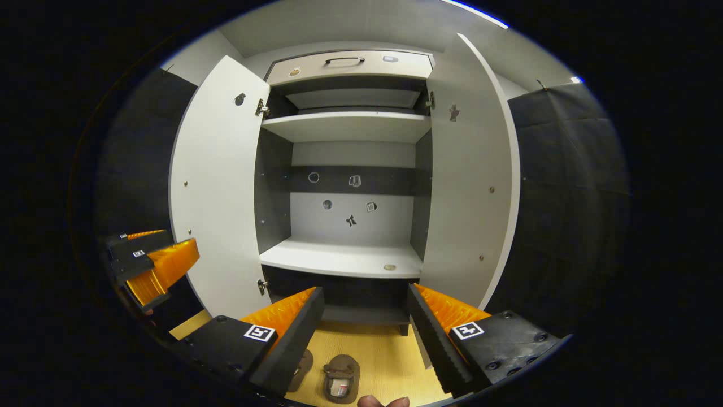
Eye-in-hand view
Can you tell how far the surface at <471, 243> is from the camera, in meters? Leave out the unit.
0.231
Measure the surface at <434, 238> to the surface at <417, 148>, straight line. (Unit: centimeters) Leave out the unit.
43.5
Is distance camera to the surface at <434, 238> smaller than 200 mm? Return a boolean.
False
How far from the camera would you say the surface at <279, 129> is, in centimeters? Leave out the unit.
50.1
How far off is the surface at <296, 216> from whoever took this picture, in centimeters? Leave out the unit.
74.6
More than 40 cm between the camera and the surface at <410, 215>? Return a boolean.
True
